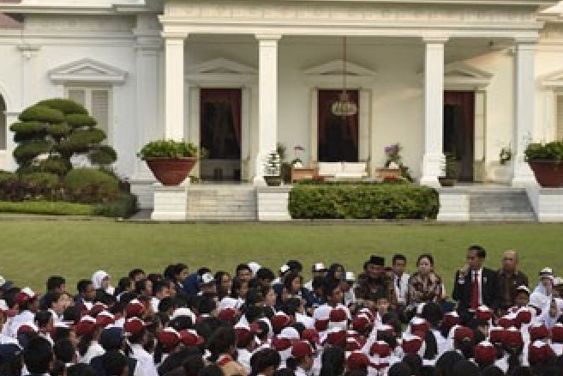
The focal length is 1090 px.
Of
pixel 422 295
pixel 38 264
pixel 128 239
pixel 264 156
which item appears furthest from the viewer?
pixel 264 156

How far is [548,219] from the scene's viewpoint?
2648cm

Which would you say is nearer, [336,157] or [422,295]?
[422,295]

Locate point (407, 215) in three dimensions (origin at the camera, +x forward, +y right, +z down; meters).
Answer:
(26.70, 3.10, 0.66)

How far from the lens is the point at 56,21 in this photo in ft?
106

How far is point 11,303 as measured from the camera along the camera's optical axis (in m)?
11.4

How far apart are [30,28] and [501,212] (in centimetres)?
1490

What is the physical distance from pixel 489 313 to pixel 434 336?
0.98m

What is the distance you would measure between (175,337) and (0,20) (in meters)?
30.8

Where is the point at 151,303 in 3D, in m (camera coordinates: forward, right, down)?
(11.17, -1.32, 1.17)

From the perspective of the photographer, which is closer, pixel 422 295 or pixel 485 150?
pixel 422 295

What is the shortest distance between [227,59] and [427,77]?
6.28 meters

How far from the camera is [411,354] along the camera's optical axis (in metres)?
8.47

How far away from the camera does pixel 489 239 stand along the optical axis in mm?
22180

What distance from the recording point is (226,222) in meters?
25.5

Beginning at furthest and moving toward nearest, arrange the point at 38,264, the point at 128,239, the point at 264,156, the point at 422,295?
the point at 264,156, the point at 128,239, the point at 38,264, the point at 422,295

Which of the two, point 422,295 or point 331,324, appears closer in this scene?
point 331,324

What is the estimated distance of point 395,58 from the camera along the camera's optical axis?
3272 cm

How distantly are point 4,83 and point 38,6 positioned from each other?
254cm

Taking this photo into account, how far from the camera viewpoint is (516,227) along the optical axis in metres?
24.7

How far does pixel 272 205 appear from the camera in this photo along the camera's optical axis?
26648 millimetres

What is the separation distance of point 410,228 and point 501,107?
985 centimetres

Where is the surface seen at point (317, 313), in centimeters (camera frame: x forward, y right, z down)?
(1096, 36, 126)
